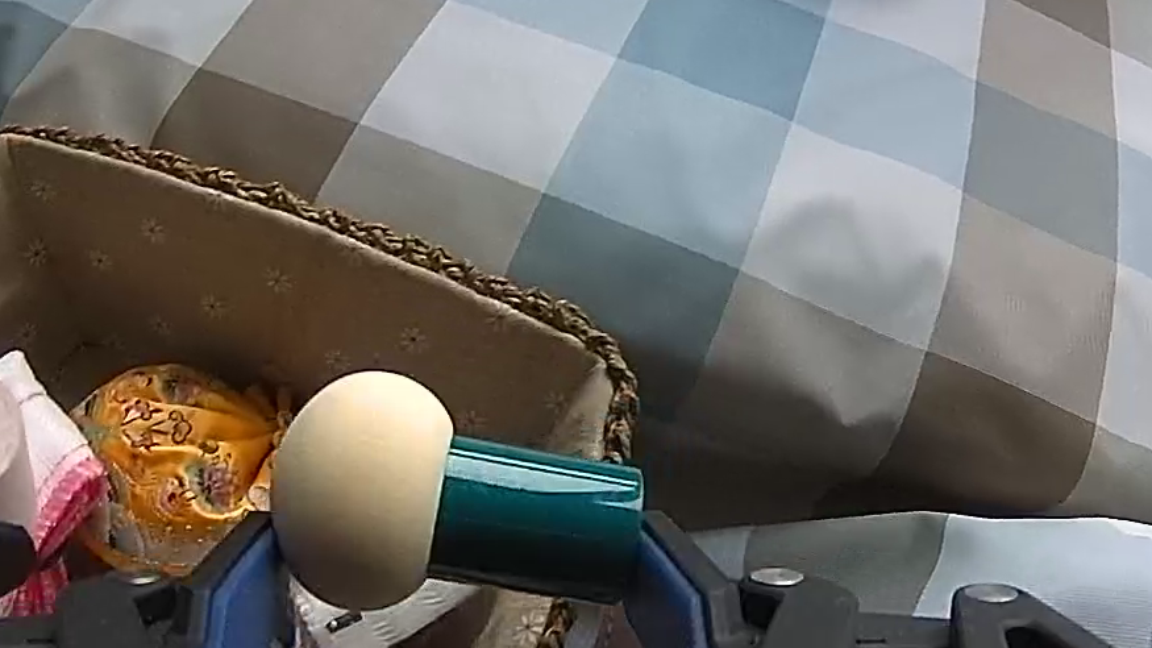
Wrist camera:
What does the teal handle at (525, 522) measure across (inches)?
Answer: 0.8
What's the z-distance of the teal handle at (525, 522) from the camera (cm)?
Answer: 13.4
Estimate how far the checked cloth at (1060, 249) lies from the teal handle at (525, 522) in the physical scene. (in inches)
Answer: 9.5
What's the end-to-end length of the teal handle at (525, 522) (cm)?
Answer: 2.8
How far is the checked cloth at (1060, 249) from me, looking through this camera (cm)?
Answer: 27.8
